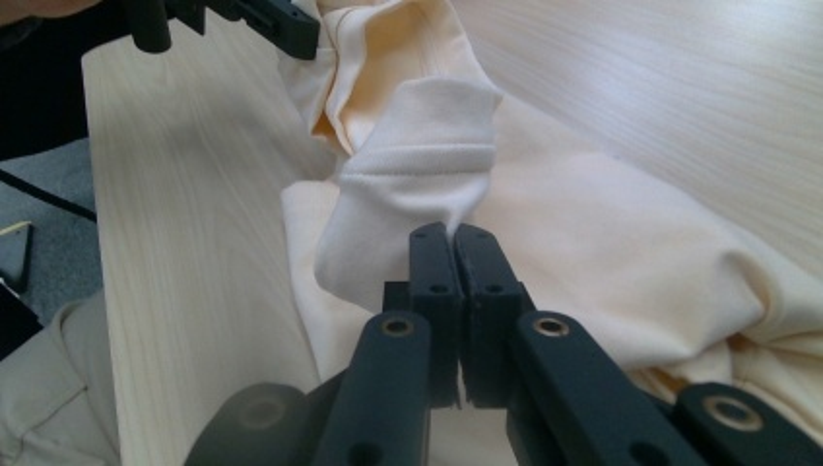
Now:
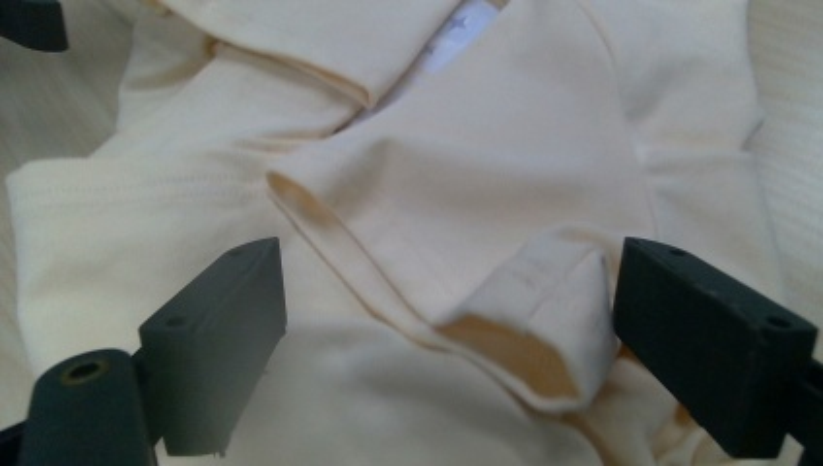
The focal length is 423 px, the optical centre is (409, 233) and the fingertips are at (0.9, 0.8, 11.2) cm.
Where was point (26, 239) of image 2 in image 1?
[296, 229]
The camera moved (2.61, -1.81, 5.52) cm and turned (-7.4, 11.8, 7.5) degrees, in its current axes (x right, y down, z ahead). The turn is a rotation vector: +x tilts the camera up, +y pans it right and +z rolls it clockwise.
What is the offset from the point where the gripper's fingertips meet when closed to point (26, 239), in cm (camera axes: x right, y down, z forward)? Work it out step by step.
Same point in image 1: (296, 229)
Lens distortion: small
Without the rotation = (296, 229) rotated by (7.4, -11.8, -7.5) degrees = (191, 194)
Parallax in x = 191 − 26 = 165 px
Pixels from centre = 191 − 409 = -218 px
Depth = (focal length × move right − pixels from centre × move ahead) / parallax = (423 × 2.61 − (-218) × 5.52) / 165 = (1104.03 − (-1203.36)) / 165 = 2307.39 / 165 = 14.0 cm
Right of the camera ≈ -12.9 cm
Down from the camera ≈ 0.2 cm
From the fingertips = (right, down, depth) − fingertips = (-12.9, 0.2, 14.0) − (0.9, 0.8, 11.2) = (-13.8, -0.6, 2.8) cm
Between the fingers? no
